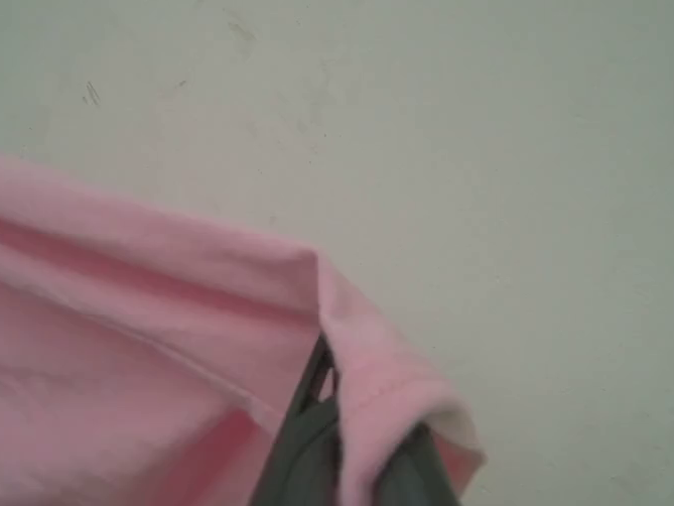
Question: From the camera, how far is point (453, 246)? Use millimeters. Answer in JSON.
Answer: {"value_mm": 248}

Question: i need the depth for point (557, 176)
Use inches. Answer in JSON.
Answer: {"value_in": 9.2}

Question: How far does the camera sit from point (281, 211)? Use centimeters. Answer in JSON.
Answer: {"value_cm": 27.2}

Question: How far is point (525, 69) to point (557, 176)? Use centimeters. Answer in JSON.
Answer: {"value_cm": 5.4}

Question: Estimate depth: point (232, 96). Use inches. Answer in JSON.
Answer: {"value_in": 10.8}

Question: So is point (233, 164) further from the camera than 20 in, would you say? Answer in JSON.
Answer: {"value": false}

